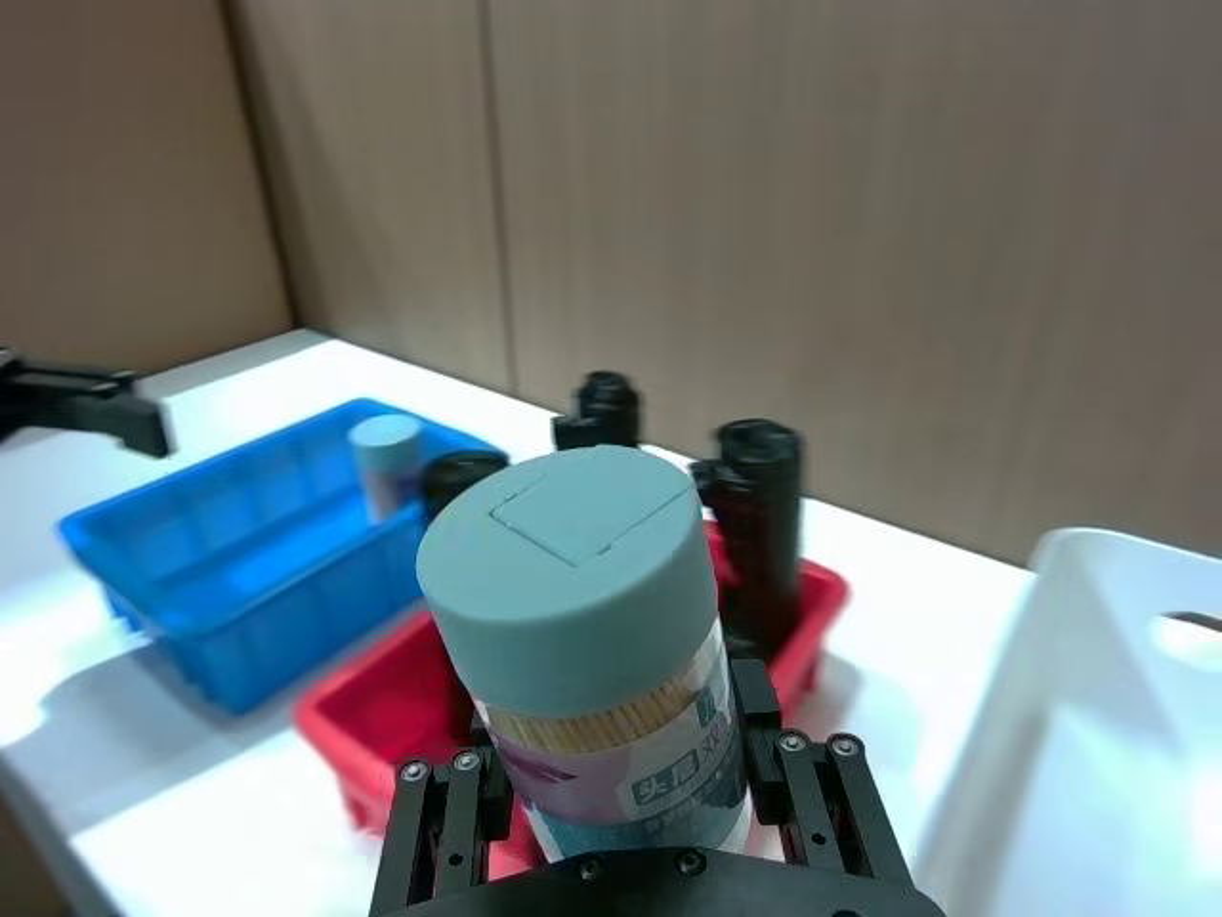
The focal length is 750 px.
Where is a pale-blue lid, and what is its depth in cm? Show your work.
Location: (566, 572)
Edges: (440, 626), (703, 539)
Size in the image = √((703 − 440)² + (626 − 539)²) = 277 px
True size ≈ 4.1 cm
Distance = focal length × true size / size in the image = 750 × 4.1 / 277 = 11.1 cm
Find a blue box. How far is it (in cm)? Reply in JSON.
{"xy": [249, 562], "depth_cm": 54.8}
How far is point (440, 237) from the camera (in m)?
0.77
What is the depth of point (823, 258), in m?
0.54
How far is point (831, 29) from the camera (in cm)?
47.5
